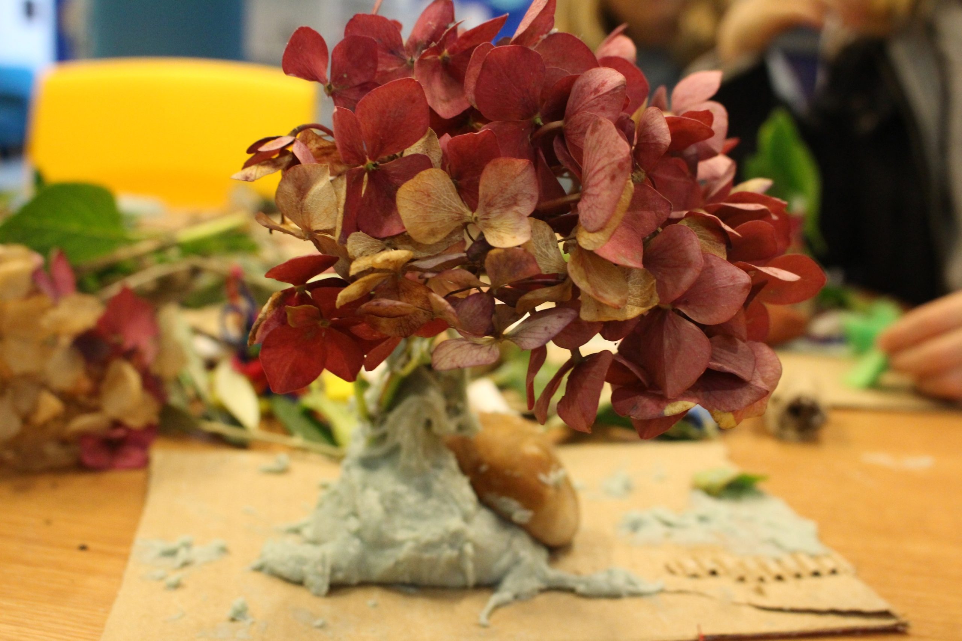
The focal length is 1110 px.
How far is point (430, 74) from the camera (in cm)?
30.0
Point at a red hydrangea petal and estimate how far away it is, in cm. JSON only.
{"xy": [584, 391], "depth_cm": 29.4}
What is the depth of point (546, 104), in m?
0.298
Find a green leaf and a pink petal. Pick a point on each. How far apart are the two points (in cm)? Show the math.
Green leaf: pixel (790, 171), depth ≈ 63.1 cm
Pink petal: pixel (602, 174), depth ≈ 28.0 cm
Offset in the image plane ≈ 15.3 cm
Depth offset = 63.1 − 28.0 = 35.1 cm
Distance = √(offset in the image plane² + depth offset²) = √(15.3² + 35.1²) = 38.3 cm
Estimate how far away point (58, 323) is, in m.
0.402
